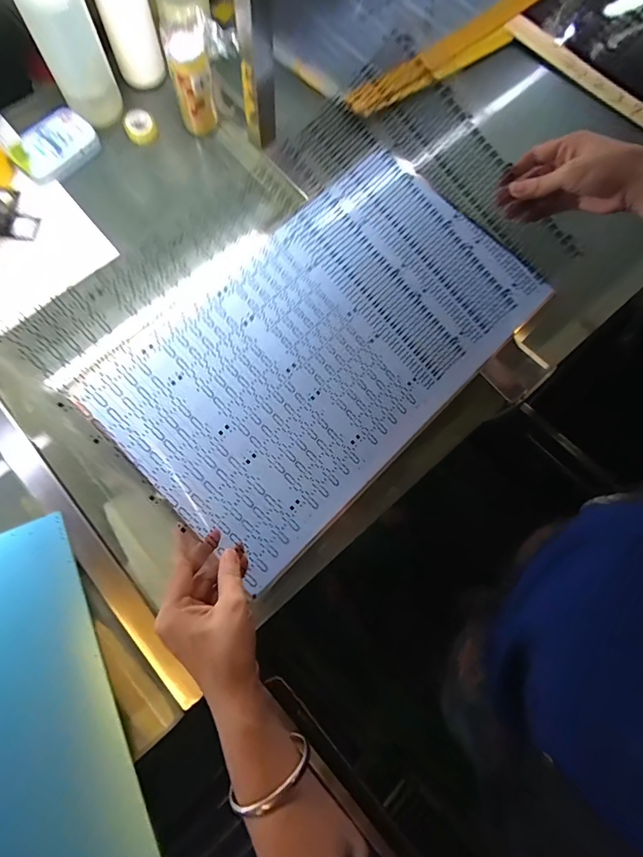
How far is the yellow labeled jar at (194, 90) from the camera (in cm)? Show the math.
Edge pixels: (181, 29), (204, 137)
Real size ≈ 15.1 cm
Size in the image = √((204 - 181)² + (137 - 29)²) = 110 px
Focal length ≈ 390 px
Depth = focal length · real size / size in the image = 390 · 15.1 / 110 = 53.5 cm
